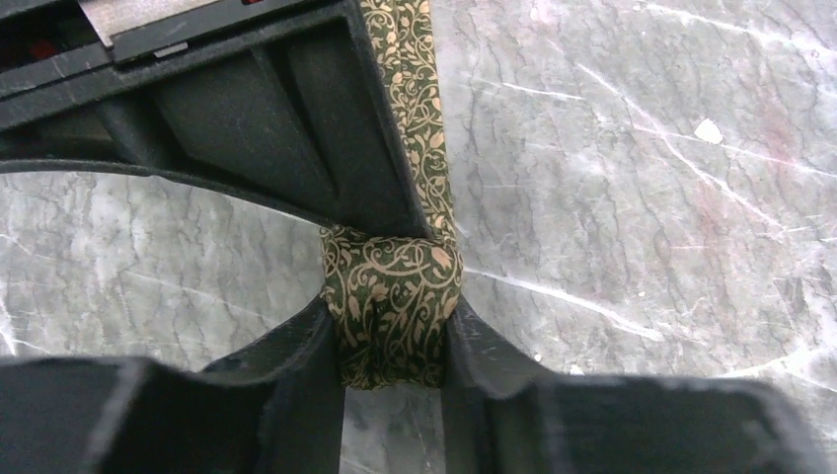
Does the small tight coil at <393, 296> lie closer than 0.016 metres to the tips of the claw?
No.
